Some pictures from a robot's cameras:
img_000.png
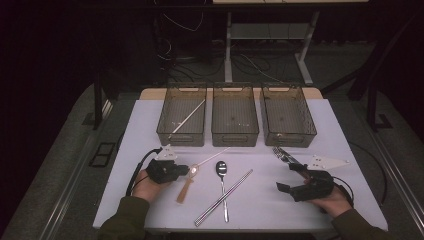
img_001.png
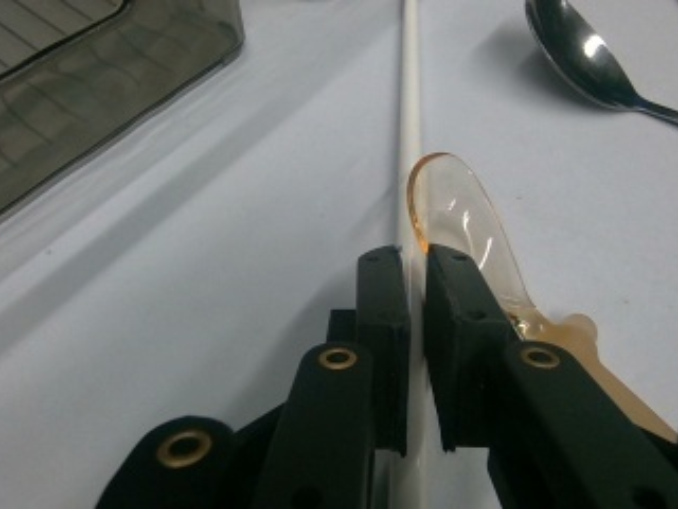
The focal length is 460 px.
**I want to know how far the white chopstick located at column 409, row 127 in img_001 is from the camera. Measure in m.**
0.143 m

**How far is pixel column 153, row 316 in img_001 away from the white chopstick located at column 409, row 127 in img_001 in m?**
0.091 m

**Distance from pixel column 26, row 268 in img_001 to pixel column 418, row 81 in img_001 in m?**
0.126 m

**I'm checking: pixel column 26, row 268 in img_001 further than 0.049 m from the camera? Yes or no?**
yes

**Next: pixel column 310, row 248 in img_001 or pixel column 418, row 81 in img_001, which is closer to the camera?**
pixel column 310, row 248 in img_001

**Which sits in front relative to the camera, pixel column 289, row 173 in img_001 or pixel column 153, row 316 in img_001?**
pixel column 153, row 316 in img_001

